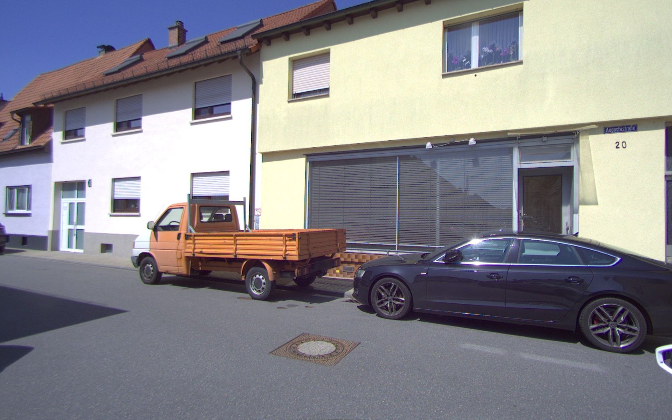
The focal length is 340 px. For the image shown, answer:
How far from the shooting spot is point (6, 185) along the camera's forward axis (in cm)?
1715

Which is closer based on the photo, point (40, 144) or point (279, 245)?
point (279, 245)

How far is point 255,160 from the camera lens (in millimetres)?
10364

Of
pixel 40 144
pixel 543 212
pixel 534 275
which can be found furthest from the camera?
pixel 40 144

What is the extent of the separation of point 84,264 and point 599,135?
46.8ft

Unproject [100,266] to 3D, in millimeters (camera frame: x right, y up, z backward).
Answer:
(-7535, -1637, -10914)

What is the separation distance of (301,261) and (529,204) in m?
7.87

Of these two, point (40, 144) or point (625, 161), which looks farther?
point (40, 144)

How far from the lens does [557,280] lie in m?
4.43

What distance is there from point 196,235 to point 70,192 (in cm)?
1259

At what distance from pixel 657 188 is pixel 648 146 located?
2.48 feet

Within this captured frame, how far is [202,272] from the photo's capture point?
944cm

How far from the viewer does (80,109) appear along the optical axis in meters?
14.6

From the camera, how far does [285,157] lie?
986 cm

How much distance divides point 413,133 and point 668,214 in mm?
5006

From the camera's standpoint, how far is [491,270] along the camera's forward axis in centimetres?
479

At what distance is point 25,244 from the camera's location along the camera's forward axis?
15990 mm

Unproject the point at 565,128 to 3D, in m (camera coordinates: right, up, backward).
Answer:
(4.54, 1.62, -6.90)

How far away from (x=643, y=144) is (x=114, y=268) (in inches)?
519

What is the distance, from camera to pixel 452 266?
5100 millimetres

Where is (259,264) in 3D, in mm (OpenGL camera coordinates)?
(-1537, -973, -6661)

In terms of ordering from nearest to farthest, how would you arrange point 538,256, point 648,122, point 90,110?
point 538,256, point 648,122, point 90,110
